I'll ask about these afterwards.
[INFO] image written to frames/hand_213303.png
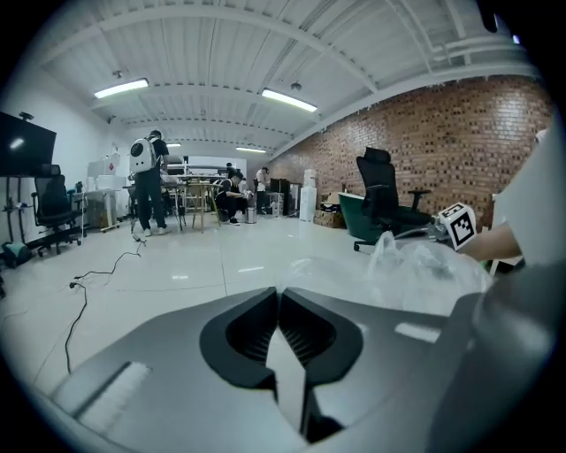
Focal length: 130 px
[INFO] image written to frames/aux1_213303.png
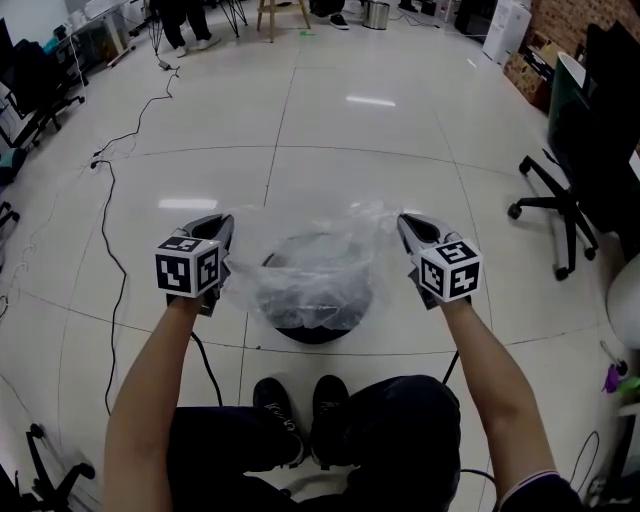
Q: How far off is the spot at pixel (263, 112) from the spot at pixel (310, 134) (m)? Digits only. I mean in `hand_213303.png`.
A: 1.46
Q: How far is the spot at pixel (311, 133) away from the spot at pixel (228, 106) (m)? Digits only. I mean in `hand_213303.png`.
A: 2.37
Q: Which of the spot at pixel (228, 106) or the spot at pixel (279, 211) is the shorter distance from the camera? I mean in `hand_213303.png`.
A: spot at pixel (228, 106)
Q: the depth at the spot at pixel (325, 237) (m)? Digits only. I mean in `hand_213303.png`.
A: 1.80
